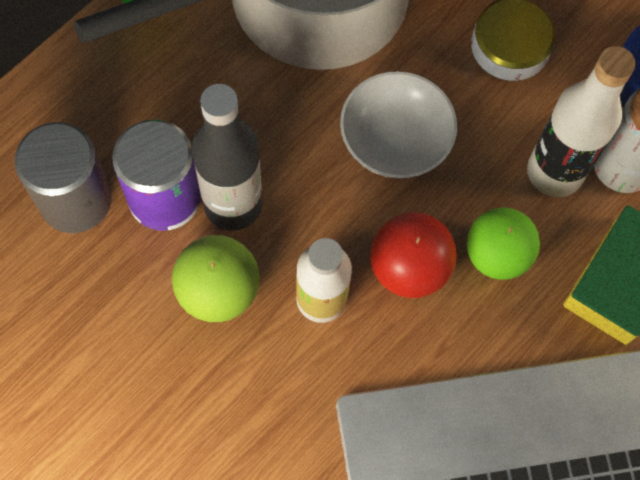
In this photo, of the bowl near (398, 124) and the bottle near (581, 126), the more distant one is the bowl.
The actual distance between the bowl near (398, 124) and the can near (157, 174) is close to 0.277 metres.
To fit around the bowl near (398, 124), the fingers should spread 0.118 metres.
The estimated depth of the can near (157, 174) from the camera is 1.023 metres.
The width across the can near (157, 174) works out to 0.070 metres.
